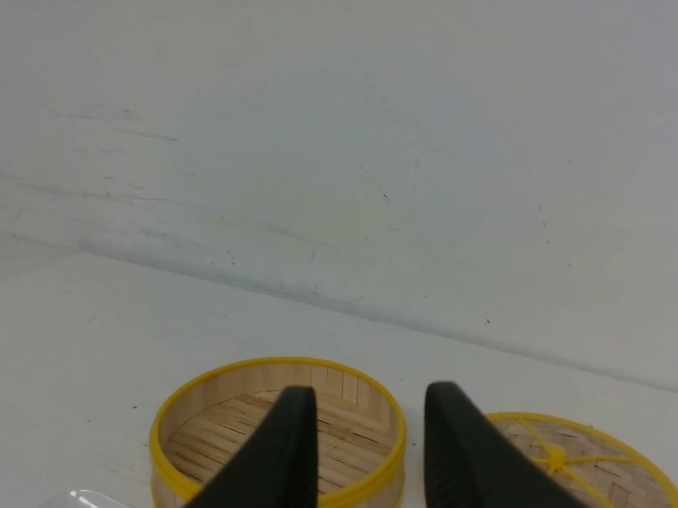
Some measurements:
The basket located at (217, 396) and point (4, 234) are 31.4 in apart.
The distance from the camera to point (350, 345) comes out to 32.7 in.
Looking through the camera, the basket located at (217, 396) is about 25.2 in away.
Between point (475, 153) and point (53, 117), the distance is 28.1 in.
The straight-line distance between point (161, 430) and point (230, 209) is 18.4 in.
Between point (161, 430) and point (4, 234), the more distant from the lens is point (4, 234).
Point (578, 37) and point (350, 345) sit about 17.5 in from each other.
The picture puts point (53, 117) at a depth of 42.1 in.
